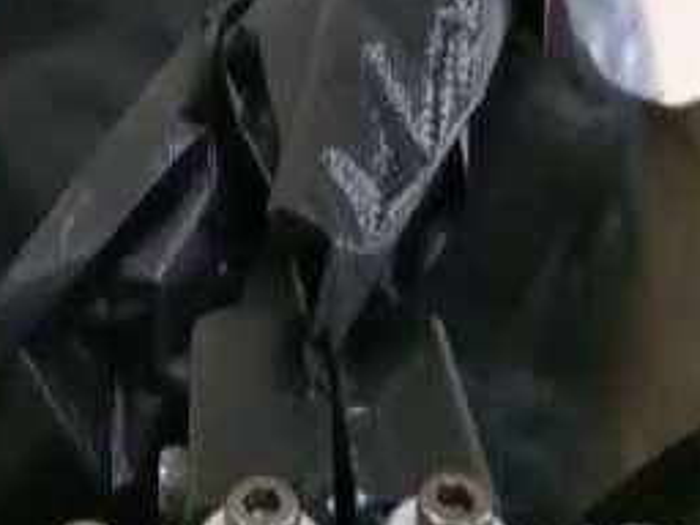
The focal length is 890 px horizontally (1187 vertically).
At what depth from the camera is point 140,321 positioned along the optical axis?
138mm

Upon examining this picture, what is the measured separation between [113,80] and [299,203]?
0.165 meters

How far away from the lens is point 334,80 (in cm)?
12.6

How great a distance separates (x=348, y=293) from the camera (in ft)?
0.393

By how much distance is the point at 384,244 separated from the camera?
0.122 m

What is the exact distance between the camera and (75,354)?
139 mm

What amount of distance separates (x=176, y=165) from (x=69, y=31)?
0.145 m

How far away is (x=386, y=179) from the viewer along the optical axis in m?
0.123

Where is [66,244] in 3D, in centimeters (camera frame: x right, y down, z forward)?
(-4.5, -0.2, 13.7)

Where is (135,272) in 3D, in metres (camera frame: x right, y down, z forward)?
(-0.034, 0.001, 0.137)

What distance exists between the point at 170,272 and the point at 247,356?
0.083ft

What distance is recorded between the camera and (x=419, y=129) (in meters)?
0.126

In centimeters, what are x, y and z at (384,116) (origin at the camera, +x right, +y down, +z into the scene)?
(0.4, -1.5, 12.5)

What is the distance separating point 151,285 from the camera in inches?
5.35

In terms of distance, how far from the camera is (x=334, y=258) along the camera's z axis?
0.118 metres
